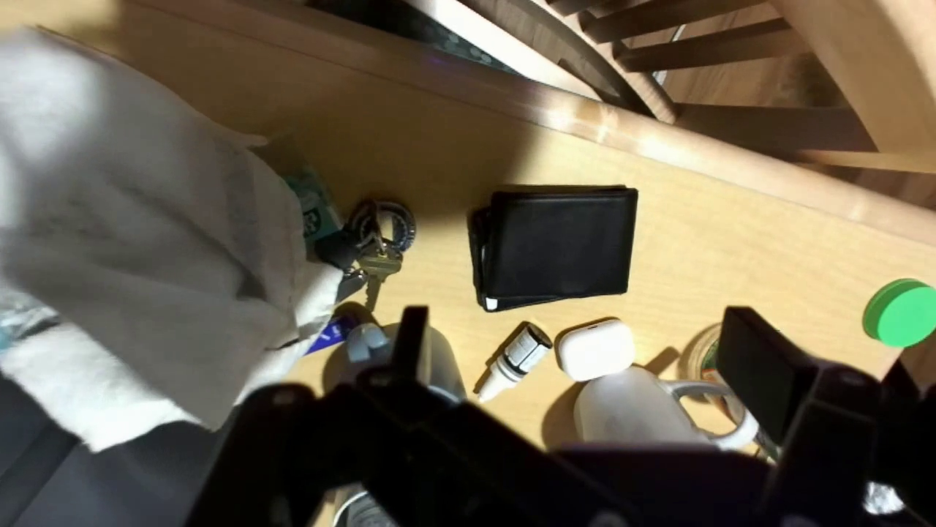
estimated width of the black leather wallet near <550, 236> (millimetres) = 82
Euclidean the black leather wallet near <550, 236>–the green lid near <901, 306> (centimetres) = 32
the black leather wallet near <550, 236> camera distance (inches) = 15
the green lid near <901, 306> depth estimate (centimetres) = 45
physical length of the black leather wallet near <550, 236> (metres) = 0.12
